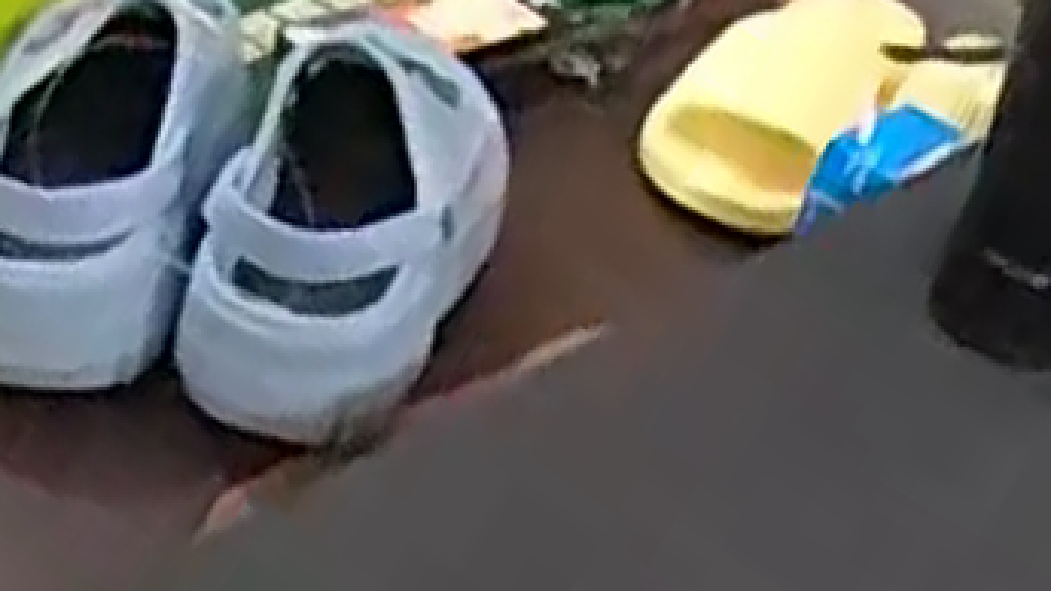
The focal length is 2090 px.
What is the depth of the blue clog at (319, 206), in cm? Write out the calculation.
Opposite edges: (432, 42), (242, 433)
Physical span ≈ 18.1 cm
Span in the image = sqrt((432 - 242)^2 + (433 - 42)^2) = 435 px
Distance from the camera = focal length * physical span / span in the image = 2090 * 18.1 / 435 = 87.0 cm
